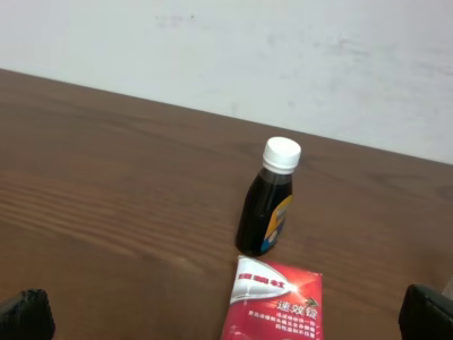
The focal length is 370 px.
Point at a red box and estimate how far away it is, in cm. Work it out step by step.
Location: (272, 339)
Endpoints: (227, 311), (322, 332)
Size in pixels = √((322 − 227)² + (332 − 311)²) = 97 px
Physical size ≈ 6.5 cm
Distance = focal length × physical size ÷ size in pixels = 370 × 6.5 ÷ 97 = 24.8 cm
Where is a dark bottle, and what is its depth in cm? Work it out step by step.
Location: (268, 197)
Endpoints: (248, 190), (288, 203)
Size in pixels = √((288 − 248)² + (203 − 190)²) = 42 px
Physical size ≈ 3.7 cm
Distance = focal length × physical size ÷ size in pixels = 370 × 3.7 ÷ 42 = 32.6 cm
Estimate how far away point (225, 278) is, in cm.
32.3
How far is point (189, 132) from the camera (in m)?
0.553
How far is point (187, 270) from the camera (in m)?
0.325
